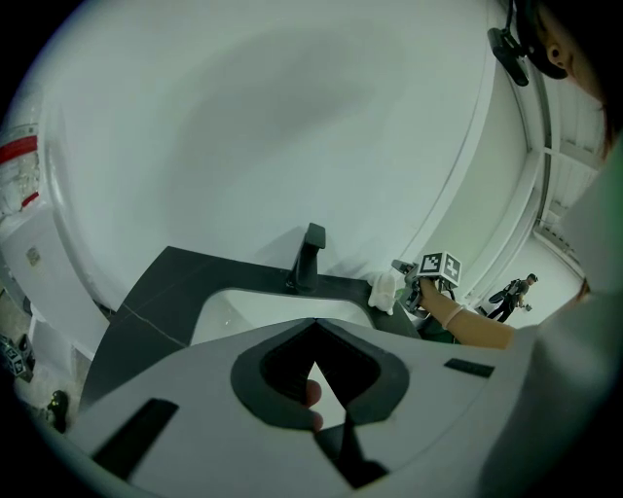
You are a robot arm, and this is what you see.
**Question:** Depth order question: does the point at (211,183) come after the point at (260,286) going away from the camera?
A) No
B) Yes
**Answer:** A

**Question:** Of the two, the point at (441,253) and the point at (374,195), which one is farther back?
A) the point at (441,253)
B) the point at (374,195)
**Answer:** B

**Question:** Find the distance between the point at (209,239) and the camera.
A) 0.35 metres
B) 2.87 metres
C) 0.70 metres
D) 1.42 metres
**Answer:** A

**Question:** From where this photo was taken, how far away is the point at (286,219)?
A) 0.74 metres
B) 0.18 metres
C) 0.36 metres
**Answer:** C

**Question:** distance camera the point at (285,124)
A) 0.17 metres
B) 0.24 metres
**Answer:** B

